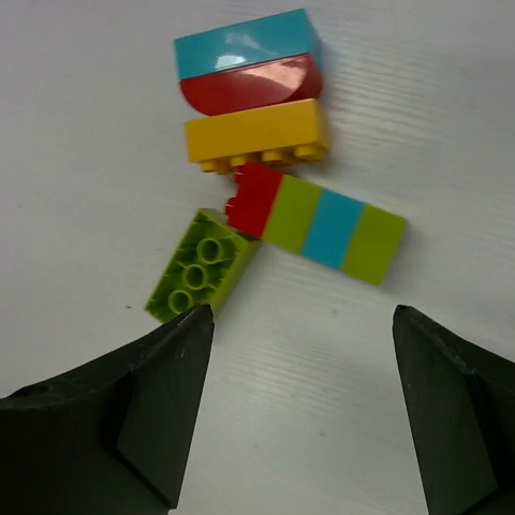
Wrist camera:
Accounting for perspective, the smaller of the yellow lego seen at (x=281, y=133) and the lime-green brick seen at (x=296, y=201) is the lime-green brick.
Horizontal move in the image needed to bring the cyan lego seen at (x=339, y=211) to the lime green lego seen at (x=212, y=254): left.
The yellow lego seen at (x=281, y=133) is the target; the vertical direction the lime green lego seen at (x=212, y=254) needs to travel in the image is up.
Looking at the image, the yellow lego seen at (x=281, y=133) is positioned relative to the cyan lego seen at (x=339, y=211) in this vertical direction: up.
Which way the lime-green brick seen at (x=296, y=201) moves to reach the lime green lego seen at (x=212, y=254), left or right in the image: left.
